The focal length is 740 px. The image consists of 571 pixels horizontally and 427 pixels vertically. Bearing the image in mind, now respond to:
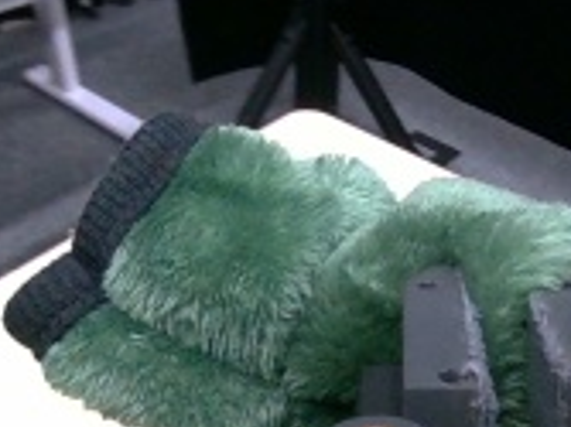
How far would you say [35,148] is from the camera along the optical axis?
1.868m

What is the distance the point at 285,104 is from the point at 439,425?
6.239ft

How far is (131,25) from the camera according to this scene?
2.360m

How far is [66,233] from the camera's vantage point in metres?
1.636

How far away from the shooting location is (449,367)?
0.079m

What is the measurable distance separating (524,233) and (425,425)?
0.037 meters

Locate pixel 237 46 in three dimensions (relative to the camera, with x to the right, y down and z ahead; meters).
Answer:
(-0.100, -0.378, 1.782)

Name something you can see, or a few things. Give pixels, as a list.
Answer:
- dark knit cuff (100, 230)
- cloth (384, 281)

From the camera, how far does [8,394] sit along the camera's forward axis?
0.472 metres

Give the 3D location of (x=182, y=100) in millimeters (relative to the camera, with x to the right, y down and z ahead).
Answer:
(-255, -289, 2050)

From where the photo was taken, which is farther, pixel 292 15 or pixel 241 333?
pixel 292 15

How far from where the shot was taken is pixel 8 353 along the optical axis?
497 mm

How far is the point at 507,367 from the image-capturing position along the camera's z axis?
0.093m

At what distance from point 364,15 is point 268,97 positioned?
281 millimetres

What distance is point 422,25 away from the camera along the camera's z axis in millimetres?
1550

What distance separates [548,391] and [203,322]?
0.070 meters
